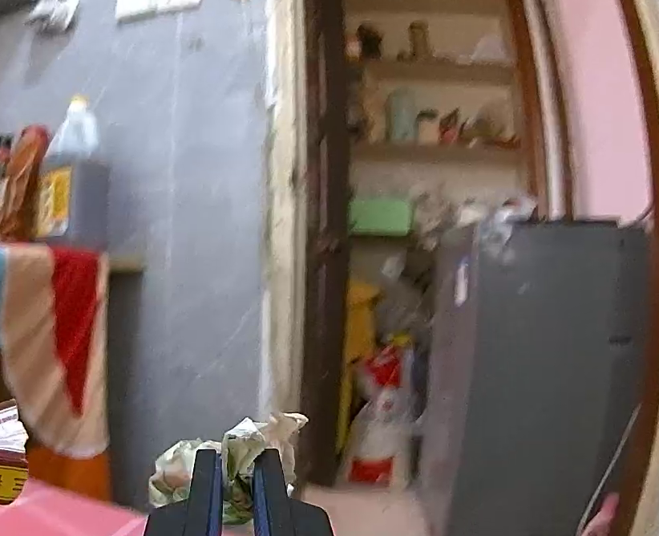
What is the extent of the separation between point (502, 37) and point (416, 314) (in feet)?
4.49

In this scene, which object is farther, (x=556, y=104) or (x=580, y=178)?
(x=556, y=104)

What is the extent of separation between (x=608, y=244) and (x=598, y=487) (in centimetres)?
57.4

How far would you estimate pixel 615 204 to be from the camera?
1.33 m

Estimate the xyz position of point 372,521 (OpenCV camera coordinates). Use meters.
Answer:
(0.153, 0.733, 1.321)

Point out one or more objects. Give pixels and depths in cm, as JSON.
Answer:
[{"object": "crumpled wad", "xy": [234, 450], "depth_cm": 11.8}]

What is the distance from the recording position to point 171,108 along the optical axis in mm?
775

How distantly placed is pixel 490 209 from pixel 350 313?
78.5 cm

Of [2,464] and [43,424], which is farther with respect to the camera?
[43,424]

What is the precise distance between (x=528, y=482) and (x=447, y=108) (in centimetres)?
154.4

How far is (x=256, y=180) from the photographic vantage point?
759 millimetres

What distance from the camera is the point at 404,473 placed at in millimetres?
1590

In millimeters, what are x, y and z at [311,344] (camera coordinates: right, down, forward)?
(-32, 137, 882)

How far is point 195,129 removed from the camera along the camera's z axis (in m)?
0.77

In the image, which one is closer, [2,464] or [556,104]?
[2,464]

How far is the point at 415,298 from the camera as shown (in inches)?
66.64

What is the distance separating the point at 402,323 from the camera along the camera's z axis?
1.73 metres

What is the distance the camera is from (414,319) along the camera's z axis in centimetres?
170.6
